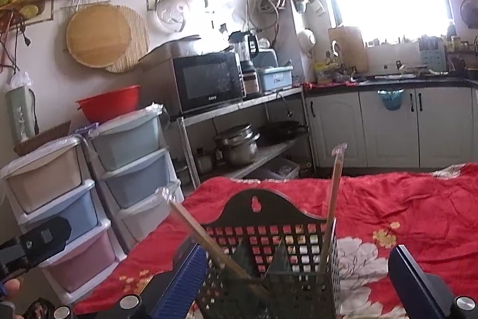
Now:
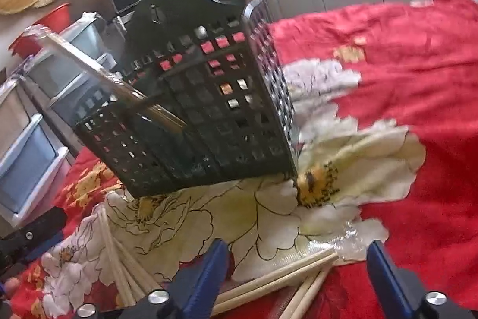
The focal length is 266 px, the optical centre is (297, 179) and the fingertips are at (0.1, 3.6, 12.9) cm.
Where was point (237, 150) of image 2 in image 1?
[300, 317]
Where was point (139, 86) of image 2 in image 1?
[235, 255]
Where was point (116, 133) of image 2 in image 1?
[214, 286]
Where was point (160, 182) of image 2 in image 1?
out of view
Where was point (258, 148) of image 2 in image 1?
out of view
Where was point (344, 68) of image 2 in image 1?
[379, 254]
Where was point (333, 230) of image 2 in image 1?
out of view
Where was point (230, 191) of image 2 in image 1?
out of view
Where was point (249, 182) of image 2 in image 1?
out of view
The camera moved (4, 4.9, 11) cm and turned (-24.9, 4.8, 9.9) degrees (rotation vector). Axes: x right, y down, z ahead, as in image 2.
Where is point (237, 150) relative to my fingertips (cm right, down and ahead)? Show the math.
Match in image 1: (300, 317)
Lens distortion: too large to triangulate
Depth by eye ≈ 18.4 cm
Right of the camera = (x − centre x) × depth ÷ focal length = (237 − 297) × 18.4 ÷ 266 = -4.2 cm
Down from the camera = (y − centre y) × depth ÷ focal length = (150 − 179) × 18.4 ÷ 266 = -2.0 cm
Offset = (right, down, depth) − fingertips = (-4.2, -2.0, 18.4) − (0.1, 3.6, 12.9) = (-4.3, -5.6, 5.5) cm
Between the fingers? no
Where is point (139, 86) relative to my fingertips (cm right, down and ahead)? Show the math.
Match in image 1: (235, 255)
Lens distortion: too large to triangulate
Depth by eye ≈ 17.8 cm
Right of the camera ≈ -12.8 cm
Down from the camera ≈ -7.6 cm
Offset = (right, down, depth) − fingertips = (-12.8, -7.6, 17.8) − (0.1, 3.6, 12.9) = (-12.9, -11.2, 4.9) cm
Between the fingers? no
